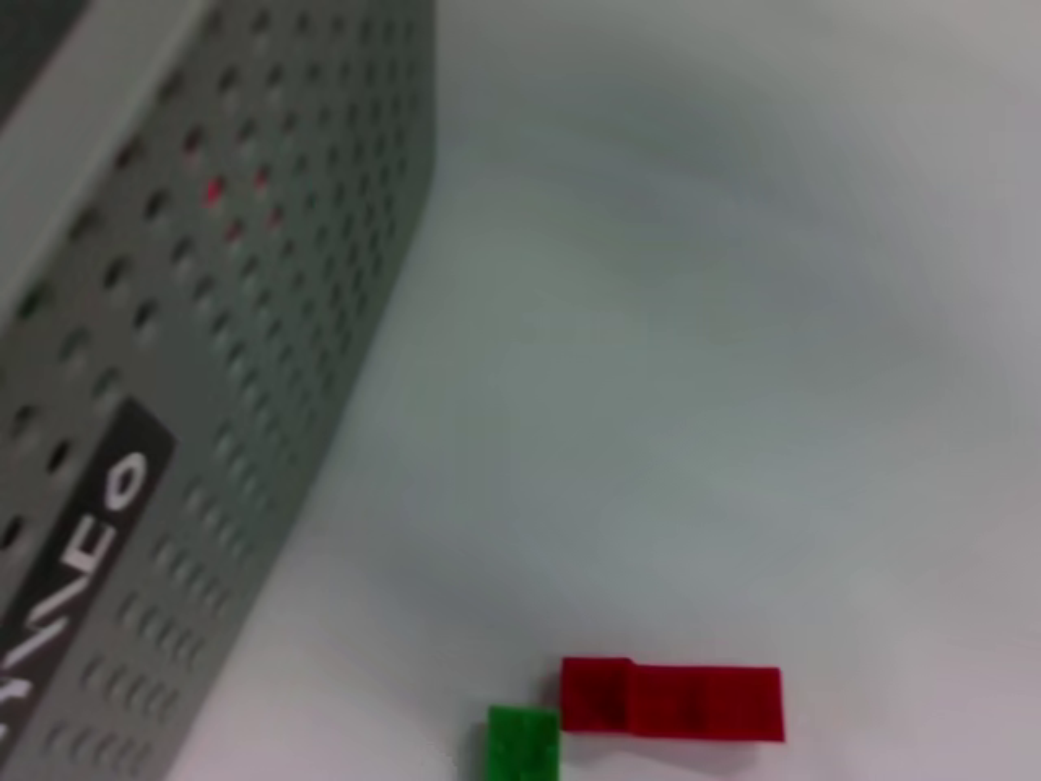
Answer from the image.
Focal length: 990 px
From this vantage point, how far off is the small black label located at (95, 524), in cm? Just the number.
13.3
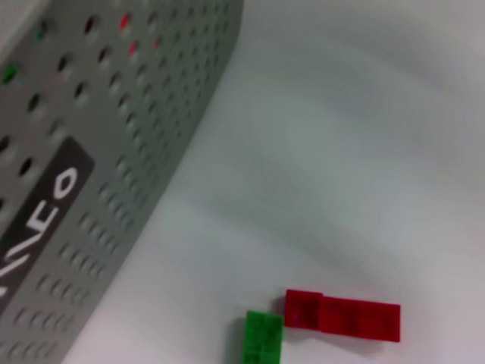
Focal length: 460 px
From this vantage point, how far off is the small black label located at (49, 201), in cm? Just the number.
11.1
